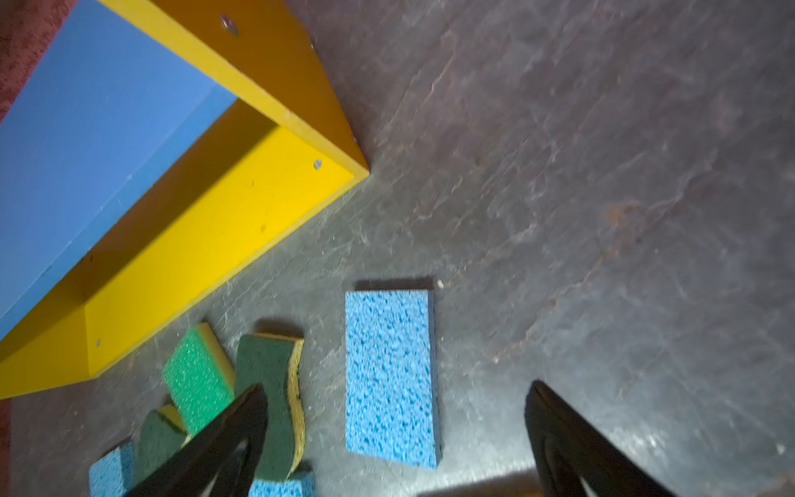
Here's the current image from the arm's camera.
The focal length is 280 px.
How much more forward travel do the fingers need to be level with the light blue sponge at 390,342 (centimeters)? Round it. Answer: 11cm ahead.
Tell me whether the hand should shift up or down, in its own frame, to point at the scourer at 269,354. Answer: Shift down.
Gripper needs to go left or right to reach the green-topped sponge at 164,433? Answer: Left.
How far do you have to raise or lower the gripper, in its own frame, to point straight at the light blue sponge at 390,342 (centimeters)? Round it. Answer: Move 8cm down.
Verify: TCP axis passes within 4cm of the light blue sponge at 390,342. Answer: No.
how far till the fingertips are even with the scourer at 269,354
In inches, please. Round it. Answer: The scourer at 269,354 is 5in ahead.
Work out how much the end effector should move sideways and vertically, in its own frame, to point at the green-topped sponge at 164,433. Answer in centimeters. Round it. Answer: Move the gripper 25cm left and 23cm down.
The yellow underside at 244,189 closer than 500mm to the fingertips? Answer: Yes.
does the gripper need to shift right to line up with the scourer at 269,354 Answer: No.
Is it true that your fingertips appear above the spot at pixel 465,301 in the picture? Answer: No.
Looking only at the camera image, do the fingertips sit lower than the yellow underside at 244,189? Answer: Yes.
